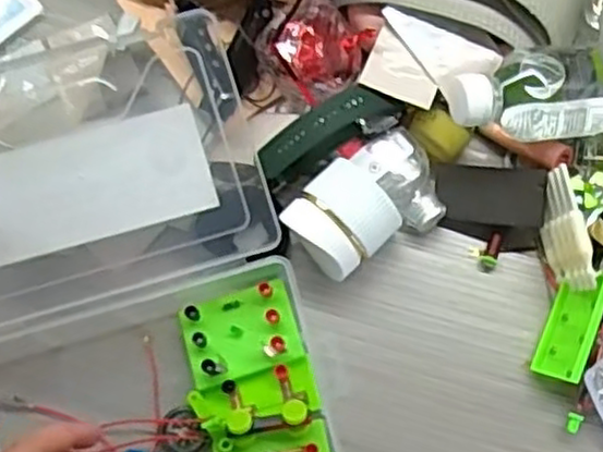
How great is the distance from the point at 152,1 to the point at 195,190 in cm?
16.8

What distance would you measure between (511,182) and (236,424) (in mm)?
248

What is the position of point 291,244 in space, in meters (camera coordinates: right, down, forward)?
(-0.005, 0.014, 0.558)

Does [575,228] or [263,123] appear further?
[263,123]

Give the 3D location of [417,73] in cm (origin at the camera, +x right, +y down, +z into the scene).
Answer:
(7.9, -10.2, 52.8)

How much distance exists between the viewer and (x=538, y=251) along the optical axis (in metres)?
0.539

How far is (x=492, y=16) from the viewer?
52.0cm

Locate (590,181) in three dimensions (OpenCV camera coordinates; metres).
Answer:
(0.192, -0.030, 0.503)

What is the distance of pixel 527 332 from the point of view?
525 millimetres

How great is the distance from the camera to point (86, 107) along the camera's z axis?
0.613 metres

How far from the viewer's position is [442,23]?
52.7 centimetres

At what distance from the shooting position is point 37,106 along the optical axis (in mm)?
606

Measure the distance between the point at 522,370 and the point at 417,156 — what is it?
0.542 ft

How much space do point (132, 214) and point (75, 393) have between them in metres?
0.135

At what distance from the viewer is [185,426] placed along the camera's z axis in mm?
532

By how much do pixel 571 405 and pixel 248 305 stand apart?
0.756ft

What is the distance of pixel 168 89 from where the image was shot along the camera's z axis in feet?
2.037

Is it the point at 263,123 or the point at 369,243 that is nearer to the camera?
the point at 369,243

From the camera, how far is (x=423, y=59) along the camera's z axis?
0.526 m

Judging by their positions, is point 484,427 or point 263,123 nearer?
point 484,427

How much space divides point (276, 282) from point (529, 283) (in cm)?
17.7
